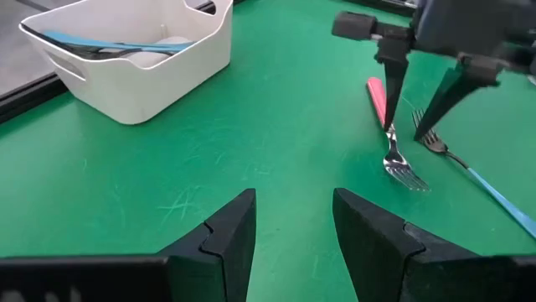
1. Seen from my wrist camera, is the white bin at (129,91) above or below my line, and how far? In m, please. A rough figure will do. Use signs: + is up.
0.02
2. Please report the left/right offset of the white bin from the gripper. In m, please. A rough figure will do. Count left as positive.
0.15
3. How should the TCP move, along its own three axes, to reach the red handle? In m, please. A rough figure will do. Positive means left and up and forward.
-0.12, 0.02, 0.26
4. What forward distance along the gripper's axis separates the fingertips from the white bin? In m, please. A rough figure will do.
0.17
